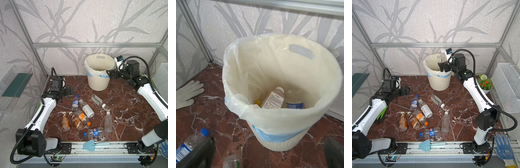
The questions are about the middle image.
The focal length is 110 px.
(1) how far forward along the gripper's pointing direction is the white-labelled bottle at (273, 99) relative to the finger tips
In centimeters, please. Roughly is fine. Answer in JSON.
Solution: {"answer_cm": 25}
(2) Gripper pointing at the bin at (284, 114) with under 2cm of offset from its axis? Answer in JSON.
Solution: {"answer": false}
